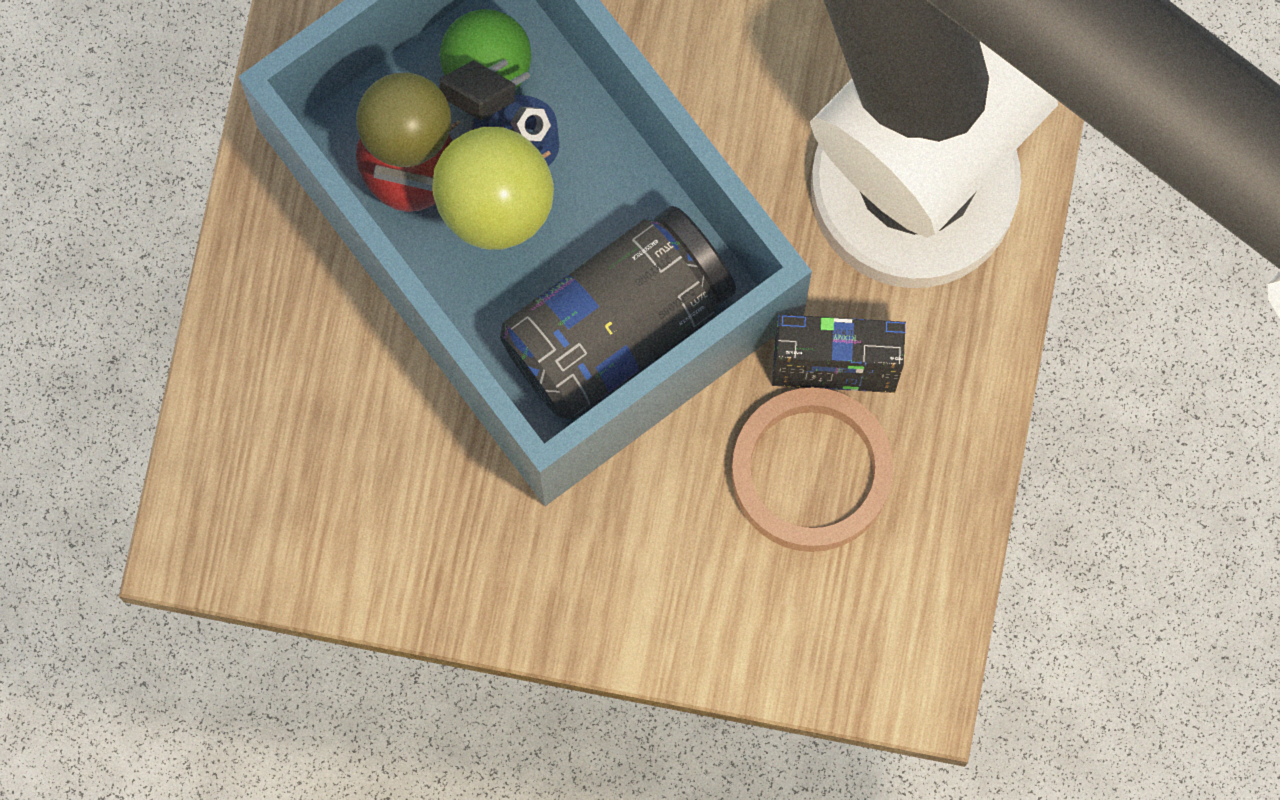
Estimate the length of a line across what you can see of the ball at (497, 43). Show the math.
Physical size ~ 5.4 cm
Edge pixels: (442, 40), (530, 46)
Apparent size = sqrt((530 - 442)**2 + (46 - 40)**2) = 88 px
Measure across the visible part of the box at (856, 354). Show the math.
Physical size ~ 7.7 cm
Edge pixels: (774, 350), (903, 357)
Apparent size = sqrt((903 - 774)**2 + (357 - 350)**2) = 129 px
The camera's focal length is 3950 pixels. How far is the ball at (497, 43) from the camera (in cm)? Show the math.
Depth = focal length * physical size / apparent size = 3950 * 5.4 / 88 = 242.4 cm
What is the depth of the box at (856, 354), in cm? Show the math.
Depth = focal length * physical size / apparent size = 3950 * 7.7 / 129 = 235.8 cm
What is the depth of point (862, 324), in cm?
236.0
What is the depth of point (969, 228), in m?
2.422
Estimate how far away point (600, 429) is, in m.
2.318
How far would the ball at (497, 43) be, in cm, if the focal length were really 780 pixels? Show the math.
Depth = focal length * physical size / apparent size = 780 * 5.4 / 88 = 47.9 cm
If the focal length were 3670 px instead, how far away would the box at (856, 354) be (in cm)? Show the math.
Depth = focal length * physical size / apparent size = 3670 * 7.7 / 129 = 219.1 cm
